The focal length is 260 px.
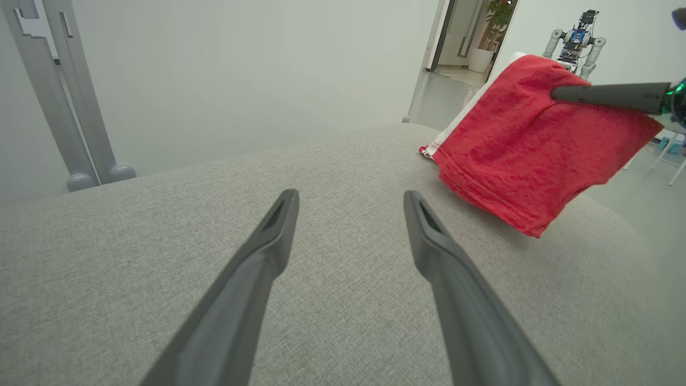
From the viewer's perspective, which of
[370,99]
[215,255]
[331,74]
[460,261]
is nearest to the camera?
[460,261]

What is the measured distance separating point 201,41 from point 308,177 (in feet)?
1.313

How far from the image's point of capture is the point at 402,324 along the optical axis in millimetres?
175

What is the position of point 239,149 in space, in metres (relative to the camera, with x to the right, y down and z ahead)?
(-0.259, -0.089, 0.661)

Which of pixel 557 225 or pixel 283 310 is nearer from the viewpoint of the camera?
pixel 283 310

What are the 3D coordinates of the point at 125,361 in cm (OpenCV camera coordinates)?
(-11.4, 9.3, 13.0)

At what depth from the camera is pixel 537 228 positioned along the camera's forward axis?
0.245 metres

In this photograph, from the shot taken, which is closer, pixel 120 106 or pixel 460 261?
pixel 460 261

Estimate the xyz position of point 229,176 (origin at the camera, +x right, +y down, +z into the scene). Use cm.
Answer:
(-12.9, -0.9, 29.8)

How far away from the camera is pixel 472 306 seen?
0.062m

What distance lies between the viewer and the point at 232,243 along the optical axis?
0.208m

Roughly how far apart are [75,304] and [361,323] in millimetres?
176

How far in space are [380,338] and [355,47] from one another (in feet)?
2.491

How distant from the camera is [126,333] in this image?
14.1 centimetres

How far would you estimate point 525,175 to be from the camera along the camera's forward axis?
0.845 ft

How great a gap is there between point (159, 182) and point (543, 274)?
15.66 inches

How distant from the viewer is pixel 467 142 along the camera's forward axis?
0.294 meters

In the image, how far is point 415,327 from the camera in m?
0.174

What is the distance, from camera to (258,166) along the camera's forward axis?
1.078 feet

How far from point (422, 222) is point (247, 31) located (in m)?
0.608

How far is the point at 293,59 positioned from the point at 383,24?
322 millimetres

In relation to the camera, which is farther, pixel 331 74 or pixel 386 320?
pixel 331 74

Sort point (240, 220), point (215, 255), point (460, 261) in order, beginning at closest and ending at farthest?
point (460, 261) → point (215, 255) → point (240, 220)
